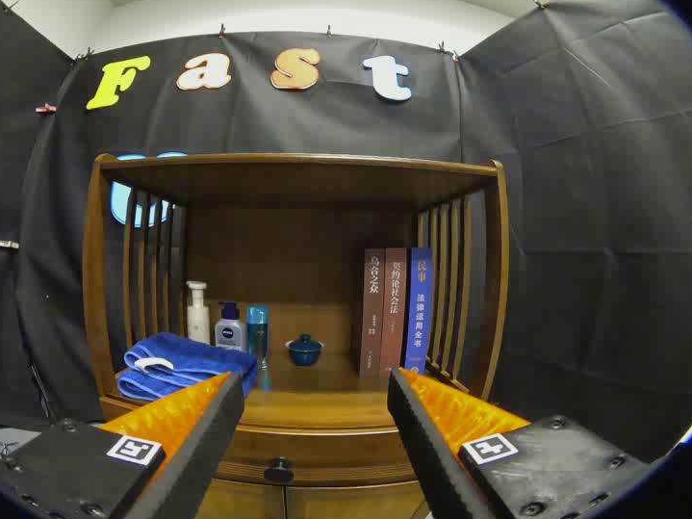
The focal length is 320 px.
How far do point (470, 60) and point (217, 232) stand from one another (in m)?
1.355

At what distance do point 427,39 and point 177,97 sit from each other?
1177 mm

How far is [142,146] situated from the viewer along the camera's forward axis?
0.928 meters

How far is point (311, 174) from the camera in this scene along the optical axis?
1.320ft

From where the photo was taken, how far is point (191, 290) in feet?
1.796

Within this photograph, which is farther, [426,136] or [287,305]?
[426,136]

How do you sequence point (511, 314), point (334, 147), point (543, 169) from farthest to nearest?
point (334, 147)
point (511, 314)
point (543, 169)

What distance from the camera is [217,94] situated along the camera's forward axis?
0.966 metres

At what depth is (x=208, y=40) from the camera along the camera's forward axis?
0.939 m

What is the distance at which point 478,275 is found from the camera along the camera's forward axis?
3.057ft

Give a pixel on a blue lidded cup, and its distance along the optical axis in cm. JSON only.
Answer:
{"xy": [303, 350], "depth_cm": 57.1}

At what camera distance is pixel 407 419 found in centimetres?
11.1

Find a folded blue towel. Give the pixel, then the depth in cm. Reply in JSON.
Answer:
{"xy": [181, 365], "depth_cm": 39.2}

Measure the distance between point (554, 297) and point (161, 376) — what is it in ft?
3.187

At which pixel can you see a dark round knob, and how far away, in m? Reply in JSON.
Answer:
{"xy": [278, 470], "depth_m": 0.313}

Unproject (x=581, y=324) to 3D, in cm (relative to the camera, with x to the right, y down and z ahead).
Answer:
(65.2, 21.3, 66.7)

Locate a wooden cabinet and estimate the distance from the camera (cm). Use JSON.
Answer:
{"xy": [292, 174], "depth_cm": 40.3}

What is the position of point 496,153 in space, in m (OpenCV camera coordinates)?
(0.571, -0.442, 1.023)

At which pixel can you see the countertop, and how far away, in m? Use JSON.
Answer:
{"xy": [320, 405], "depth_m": 0.420}

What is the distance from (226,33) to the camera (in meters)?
0.948

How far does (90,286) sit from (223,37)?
132.2cm

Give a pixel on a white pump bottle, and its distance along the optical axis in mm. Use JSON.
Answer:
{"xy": [195, 311], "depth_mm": 542}

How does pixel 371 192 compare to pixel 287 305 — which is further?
pixel 287 305
